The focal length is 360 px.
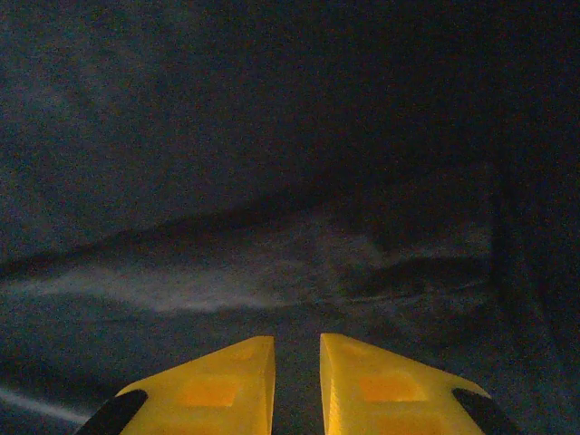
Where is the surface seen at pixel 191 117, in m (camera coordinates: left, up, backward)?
(0.029, 0.031, -0.107)

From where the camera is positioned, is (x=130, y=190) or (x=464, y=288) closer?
(x=464, y=288)

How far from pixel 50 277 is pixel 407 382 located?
15.2cm

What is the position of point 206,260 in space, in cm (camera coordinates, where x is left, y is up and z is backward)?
(2.8, -1.3, -12.1)

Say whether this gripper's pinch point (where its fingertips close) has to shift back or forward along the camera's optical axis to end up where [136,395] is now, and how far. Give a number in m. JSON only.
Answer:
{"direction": "back", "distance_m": 0.031}

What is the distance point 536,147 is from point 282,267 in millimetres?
73

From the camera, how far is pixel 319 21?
8.8 centimetres

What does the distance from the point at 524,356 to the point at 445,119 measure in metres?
0.065

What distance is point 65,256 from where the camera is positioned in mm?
145

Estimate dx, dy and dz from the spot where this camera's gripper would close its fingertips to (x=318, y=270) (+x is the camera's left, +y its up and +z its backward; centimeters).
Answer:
(-0.7, 2.0, -1.4)

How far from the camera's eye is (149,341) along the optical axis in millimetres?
140

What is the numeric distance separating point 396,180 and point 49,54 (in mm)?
121

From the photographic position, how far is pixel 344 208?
9.9 centimetres

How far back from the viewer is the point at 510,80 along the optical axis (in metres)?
0.078

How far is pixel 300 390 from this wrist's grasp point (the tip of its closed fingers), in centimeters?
3.7

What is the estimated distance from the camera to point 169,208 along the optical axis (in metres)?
0.120

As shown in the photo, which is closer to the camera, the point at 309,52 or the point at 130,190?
the point at 309,52

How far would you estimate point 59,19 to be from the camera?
11.3 cm

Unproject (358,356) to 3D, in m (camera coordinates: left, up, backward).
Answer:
(-0.015, -0.029, -0.076)

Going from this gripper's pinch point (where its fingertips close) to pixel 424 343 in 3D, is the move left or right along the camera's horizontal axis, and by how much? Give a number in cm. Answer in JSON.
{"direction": "right", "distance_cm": 3.6}

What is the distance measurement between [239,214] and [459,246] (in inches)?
2.48

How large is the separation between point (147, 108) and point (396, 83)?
0.075 metres

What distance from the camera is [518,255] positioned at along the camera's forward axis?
0.087 m

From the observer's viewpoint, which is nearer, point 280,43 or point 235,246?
point 280,43

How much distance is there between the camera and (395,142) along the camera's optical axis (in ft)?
0.293
